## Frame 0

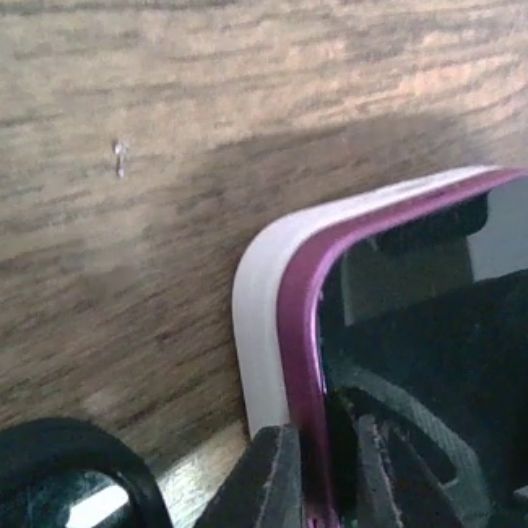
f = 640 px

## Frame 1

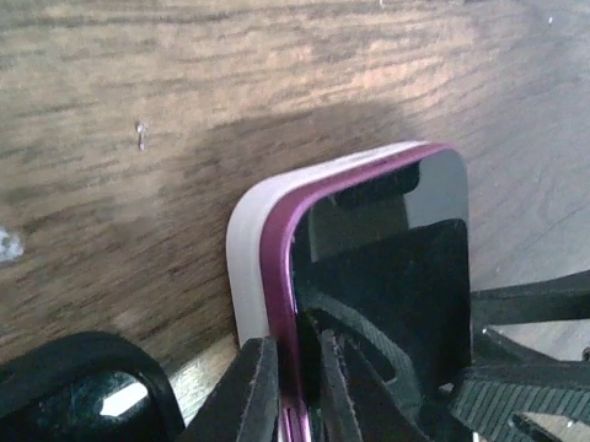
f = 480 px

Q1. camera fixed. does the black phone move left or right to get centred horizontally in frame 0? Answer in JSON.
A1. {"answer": "right"}

